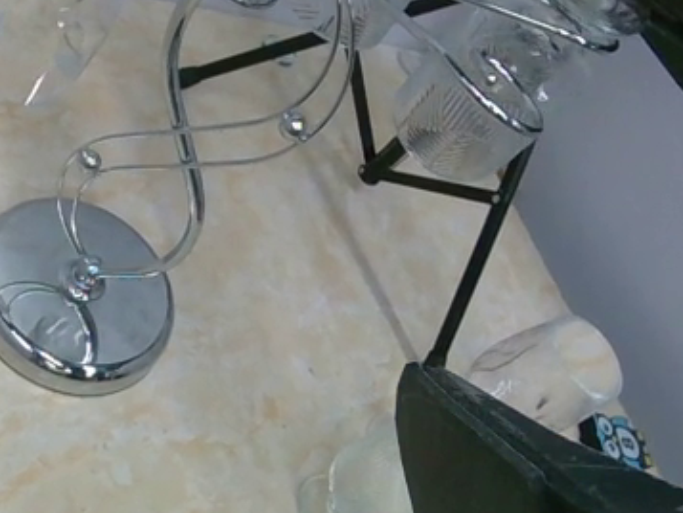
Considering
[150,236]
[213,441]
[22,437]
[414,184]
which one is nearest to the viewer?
[22,437]

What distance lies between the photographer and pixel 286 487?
578 mm

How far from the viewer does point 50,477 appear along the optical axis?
47.2 centimetres

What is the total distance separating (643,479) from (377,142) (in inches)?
31.09

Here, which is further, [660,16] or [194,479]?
[194,479]

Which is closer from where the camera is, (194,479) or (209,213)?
(194,479)

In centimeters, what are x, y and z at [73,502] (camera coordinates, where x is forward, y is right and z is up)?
(47.3, -16.1, -14.8)

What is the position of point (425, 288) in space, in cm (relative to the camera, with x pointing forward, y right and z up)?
(79.7, 7.3, -3.0)

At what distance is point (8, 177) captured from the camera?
0.57 meters

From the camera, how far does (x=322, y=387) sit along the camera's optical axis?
0.65 m

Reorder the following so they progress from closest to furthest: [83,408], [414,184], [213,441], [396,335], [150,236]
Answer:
[83,408], [213,441], [150,236], [396,335], [414,184]

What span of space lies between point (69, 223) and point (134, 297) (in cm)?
6.9

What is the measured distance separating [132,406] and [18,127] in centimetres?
23.6

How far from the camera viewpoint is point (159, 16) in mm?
784

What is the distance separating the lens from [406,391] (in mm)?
149

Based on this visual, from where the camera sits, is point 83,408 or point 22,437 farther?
point 83,408

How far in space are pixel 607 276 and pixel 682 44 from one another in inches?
24.31

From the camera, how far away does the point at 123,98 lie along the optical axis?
689mm

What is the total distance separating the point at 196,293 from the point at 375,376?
169mm

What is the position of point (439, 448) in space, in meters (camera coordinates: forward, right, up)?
(0.133, 0.014, -0.030)

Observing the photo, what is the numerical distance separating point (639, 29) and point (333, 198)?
0.42 metres

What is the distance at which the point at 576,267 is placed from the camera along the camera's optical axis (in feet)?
3.32

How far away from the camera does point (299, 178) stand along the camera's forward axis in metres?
0.78
